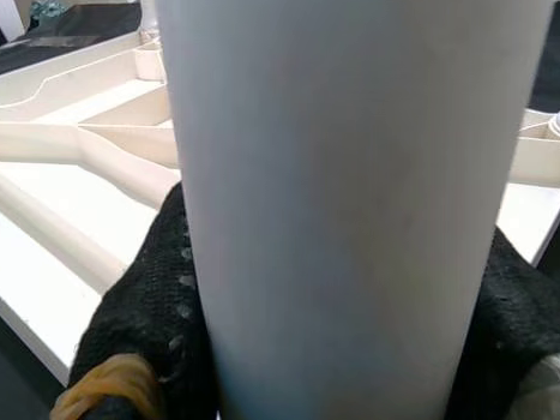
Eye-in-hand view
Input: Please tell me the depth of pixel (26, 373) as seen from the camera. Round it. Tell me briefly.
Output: Pixel (26, 373) appears at a camera distance of 22 cm.
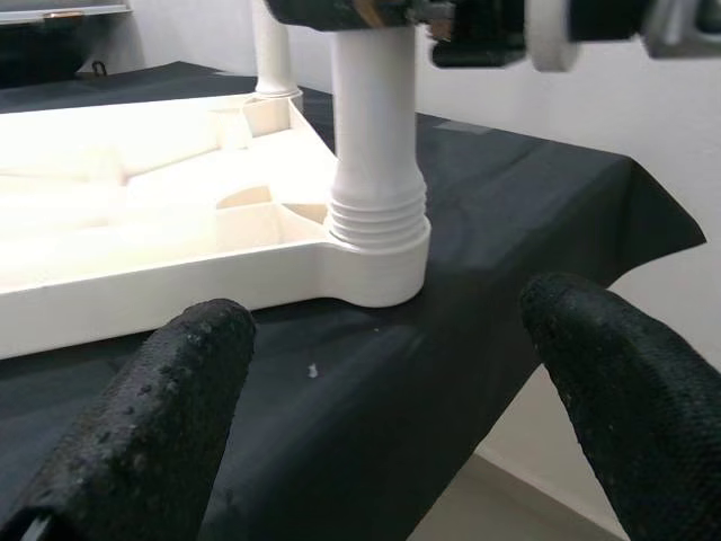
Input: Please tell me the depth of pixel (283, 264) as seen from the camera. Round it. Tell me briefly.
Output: Pixel (283, 264) appears at a camera distance of 25 cm.
